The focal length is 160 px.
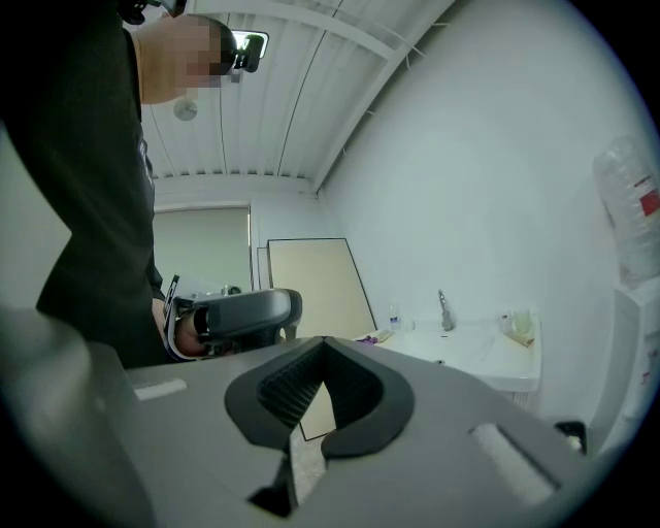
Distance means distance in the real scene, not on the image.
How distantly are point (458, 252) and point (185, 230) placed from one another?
2.801 metres

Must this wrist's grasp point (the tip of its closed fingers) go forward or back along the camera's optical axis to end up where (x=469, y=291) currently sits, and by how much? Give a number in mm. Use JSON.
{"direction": "forward", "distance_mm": 595}

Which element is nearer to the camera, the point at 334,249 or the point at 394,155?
the point at 394,155

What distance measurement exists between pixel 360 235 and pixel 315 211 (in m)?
0.895

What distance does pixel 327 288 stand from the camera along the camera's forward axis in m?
1.473

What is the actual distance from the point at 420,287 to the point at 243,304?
3.838 feet

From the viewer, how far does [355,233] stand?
165.9 cm

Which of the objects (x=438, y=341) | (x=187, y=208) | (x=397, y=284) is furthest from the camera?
(x=187, y=208)

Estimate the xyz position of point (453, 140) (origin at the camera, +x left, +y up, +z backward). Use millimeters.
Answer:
(-779, 748, -656)

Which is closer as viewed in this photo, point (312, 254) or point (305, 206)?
point (312, 254)

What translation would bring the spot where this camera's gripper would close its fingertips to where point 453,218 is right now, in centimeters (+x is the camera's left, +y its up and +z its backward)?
(-76.6, 31.6, -66.3)

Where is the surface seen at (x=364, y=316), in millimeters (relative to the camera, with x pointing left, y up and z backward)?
(-371, -536, -1469)

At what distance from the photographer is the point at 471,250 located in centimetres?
68.6

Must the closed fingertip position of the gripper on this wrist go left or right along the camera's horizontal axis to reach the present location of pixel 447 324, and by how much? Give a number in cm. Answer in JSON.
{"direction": "right", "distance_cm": 70.8}

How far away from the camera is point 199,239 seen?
1.662 meters

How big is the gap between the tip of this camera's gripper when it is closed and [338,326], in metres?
1.350

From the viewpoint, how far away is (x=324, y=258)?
1.615 metres

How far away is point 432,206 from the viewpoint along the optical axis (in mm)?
881

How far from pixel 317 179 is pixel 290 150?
55.9 cm

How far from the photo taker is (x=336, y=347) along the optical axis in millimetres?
90

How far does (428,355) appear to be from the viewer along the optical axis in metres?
0.748

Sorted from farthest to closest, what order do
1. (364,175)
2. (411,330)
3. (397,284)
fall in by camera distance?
(364,175)
(397,284)
(411,330)

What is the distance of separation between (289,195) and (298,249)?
1.044 metres

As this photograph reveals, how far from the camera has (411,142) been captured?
91.8 cm

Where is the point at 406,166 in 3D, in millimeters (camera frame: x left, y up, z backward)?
(-607, 726, -1002)

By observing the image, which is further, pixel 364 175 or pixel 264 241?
pixel 264 241

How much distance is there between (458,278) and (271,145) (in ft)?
7.072
